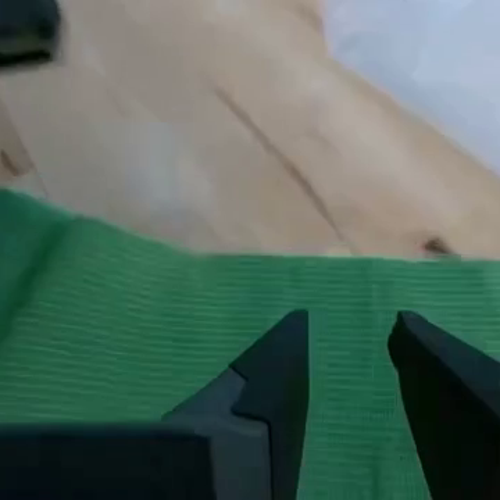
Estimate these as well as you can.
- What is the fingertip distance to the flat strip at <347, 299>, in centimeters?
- 5.1 centimeters
